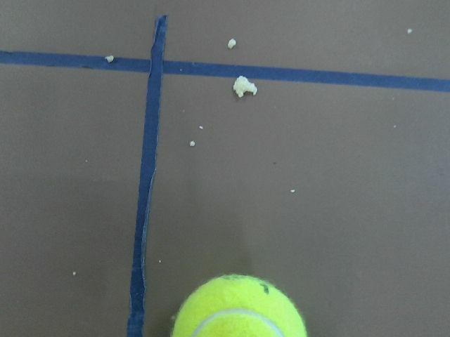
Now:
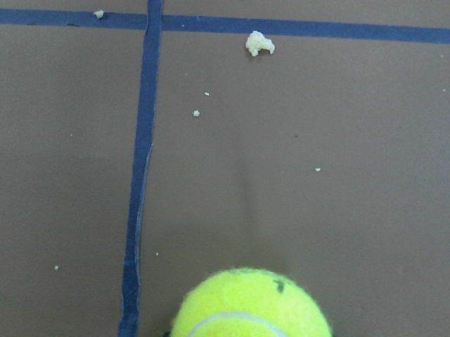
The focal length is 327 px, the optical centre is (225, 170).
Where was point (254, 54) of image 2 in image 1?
[240, 95]
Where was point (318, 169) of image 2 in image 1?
[292, 190]
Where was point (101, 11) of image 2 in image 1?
[111, 56]
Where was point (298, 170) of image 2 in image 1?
[276, 191]
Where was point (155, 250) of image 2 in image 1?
[158, 258]
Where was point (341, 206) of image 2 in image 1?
[311, 221]
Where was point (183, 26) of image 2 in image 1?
[181, 70]
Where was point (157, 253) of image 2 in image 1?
[159, 261]
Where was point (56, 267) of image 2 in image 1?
[74, 273]
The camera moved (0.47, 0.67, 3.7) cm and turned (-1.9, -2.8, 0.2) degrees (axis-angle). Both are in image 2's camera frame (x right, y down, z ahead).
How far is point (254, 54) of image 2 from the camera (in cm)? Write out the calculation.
Same point in image 1: (240, 95)
Lens distortion: small
Without the rotation = (240, 95) rotated by (1.9, 2.8, -0.2) degrees = (256, 83)
Disparity in y = 83 - 54 = 29 px
Pixels from centre = 83 - 170 = -87 px
Depth = (focal length * move down - pixels from centre * move ahead) / disparity = (327 * 0.67 - (-87) * 3.7) / 29 = (219.09 - (-321.9)) / 29 = 540.99 / 29 = 18.7 cm
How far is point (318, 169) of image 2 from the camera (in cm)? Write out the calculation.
Same point in image 1: (292, 190)
Lens distortion: small
Without the rotation = (292, 190) rotated by (1.9, 2.8, -0.2) degrees = (309, 179)
Disparity in y = 179 - 169 = 10 px
Pixels from centre = 179 - 170 = 9 px
Depth = (focal length * move down - pixels from centre * move ahead) / disparity = (327 * 0.67 - 9 * 3.7) / 10 = (219.09 - 33.3) / 10 = 185.79 / 10 = 18.6 cm
